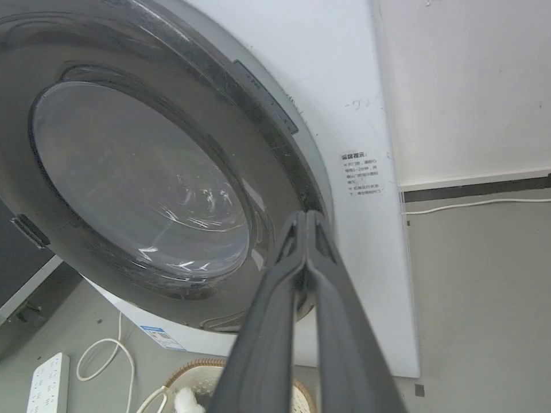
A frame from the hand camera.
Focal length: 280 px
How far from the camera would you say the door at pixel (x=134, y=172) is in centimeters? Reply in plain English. Looks like 38.7 cm.
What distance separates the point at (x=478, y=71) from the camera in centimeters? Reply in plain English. I'd say 60.2 cm.
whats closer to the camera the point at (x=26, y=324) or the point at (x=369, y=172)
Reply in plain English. I'd say the point at (x=369, y=172).
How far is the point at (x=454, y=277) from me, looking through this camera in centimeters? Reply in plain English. The depth is 63.4 cm.
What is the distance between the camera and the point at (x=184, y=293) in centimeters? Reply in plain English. Maybe 44.5 cm.
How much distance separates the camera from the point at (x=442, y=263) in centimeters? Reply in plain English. Around 67.6 cm.
